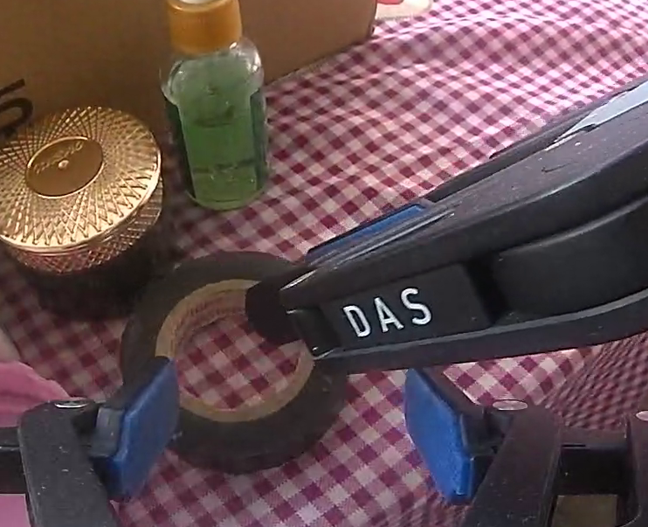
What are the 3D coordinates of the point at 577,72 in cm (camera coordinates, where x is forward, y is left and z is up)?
(27.7, -11.7, 8.6)

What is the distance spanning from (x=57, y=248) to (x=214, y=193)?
65 millimetres

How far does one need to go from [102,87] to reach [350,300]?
0.478 feet

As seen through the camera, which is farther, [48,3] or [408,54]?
[408,54]

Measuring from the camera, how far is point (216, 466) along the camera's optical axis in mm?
168

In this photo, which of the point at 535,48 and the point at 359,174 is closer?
the point at 359,174

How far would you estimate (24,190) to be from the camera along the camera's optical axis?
6.86 inches

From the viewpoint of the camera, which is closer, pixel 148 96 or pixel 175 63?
pixel 175 63

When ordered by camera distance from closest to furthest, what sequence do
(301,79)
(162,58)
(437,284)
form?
1. (437,284)
2. (162,58)
3. (301,79)

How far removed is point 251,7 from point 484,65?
0.358ft

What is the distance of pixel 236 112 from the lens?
193 mm

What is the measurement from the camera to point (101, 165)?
7.04 inches

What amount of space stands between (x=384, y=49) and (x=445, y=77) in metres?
0.03

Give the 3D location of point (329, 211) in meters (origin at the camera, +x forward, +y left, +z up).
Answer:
(0.226, -0.002, 0.018)

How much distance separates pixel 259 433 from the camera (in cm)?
16.4

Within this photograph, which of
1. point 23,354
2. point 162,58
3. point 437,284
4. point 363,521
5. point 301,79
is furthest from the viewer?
point 301,79

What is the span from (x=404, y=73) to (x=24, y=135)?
15.5 cm

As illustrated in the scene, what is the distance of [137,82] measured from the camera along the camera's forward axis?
21.8cm

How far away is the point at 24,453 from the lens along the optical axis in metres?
0.08

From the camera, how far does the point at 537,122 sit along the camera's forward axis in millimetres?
251

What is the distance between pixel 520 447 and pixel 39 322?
162 mm

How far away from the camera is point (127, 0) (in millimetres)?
190

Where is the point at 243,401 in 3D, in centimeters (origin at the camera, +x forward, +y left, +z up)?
(17.9, 2.2, -3.8)
